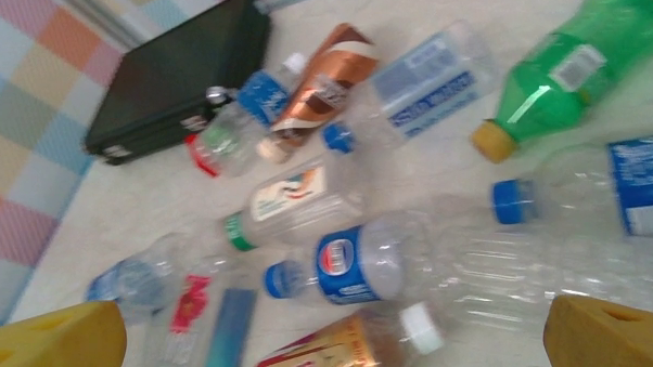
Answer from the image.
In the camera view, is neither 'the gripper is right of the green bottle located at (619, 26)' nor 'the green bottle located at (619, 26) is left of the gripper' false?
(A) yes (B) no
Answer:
(B)
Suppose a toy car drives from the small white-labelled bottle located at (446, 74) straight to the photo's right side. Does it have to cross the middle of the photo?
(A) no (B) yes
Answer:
(A)
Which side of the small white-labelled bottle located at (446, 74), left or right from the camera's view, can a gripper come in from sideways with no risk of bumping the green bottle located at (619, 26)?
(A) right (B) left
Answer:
(B)
